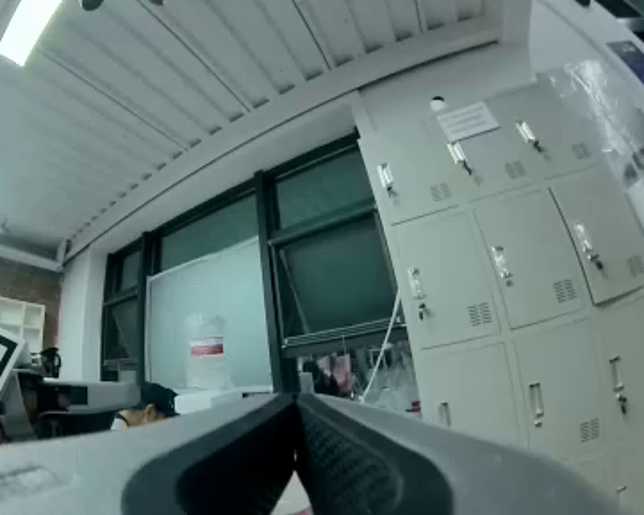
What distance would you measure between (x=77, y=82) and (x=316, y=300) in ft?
8.016

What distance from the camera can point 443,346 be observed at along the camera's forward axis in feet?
2.708

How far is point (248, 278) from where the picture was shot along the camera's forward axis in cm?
215.9

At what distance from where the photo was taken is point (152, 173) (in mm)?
2441

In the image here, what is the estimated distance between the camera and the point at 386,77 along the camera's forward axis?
1773 millimetres

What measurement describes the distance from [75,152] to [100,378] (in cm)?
267.9

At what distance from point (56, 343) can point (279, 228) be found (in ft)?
12.581

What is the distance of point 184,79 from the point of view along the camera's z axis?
5.301 feet

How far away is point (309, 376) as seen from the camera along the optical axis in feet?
6.103

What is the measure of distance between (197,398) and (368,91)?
2.319m

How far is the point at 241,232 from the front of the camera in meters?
2.427

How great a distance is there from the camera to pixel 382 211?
1030 millimetres

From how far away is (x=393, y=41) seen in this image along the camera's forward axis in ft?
5.507

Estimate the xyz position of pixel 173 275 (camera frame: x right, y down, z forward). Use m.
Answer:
(-1.543, 0.190, 2.558)

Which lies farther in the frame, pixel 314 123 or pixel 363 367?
pixel 314 123

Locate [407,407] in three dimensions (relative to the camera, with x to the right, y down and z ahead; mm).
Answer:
(545, 928, 1531)

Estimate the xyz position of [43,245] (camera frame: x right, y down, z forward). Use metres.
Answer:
(-4.240, -0.192, 2.892)

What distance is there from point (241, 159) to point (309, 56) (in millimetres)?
1001

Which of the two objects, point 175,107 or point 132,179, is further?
point 132,179

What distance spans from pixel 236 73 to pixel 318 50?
0.627m

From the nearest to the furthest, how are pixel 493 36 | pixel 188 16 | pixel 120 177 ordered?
1. pixel 188 16
2. pixel 493 36
3. pixel 120 177

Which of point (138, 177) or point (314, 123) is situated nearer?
point (314, 123)

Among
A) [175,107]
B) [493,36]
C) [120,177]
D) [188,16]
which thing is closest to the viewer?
[188,16]
